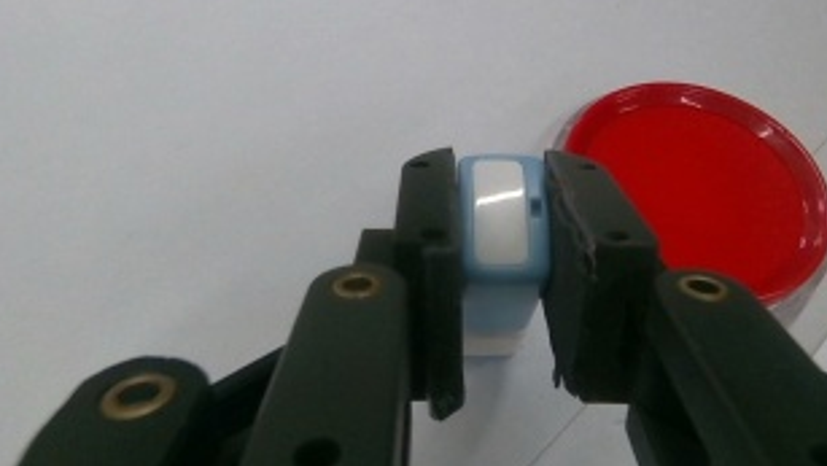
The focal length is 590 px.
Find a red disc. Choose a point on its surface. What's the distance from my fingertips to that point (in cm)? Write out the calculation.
Where the fingertips would meet: pixel (484, 230), depth ≈ 10.8 cm
Red disc: pixel (712, 168), depth ≈ 16.6 cm
Ahead = object depth - fingertip depth = 16.6 - 10.8 = 5.8 cm
Right of the fingertips ≈ 6.8 cm
Down from the fingertips ≈ -2.0 cm
Distance = sqrt(ahead^2 + right^2 + down^2) = sqrt(5.8^2 + 6.8^2 + (-2.0)^2) = 9.2 cm
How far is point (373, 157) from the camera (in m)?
0.176
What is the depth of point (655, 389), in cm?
8.1
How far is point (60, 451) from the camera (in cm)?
5.3
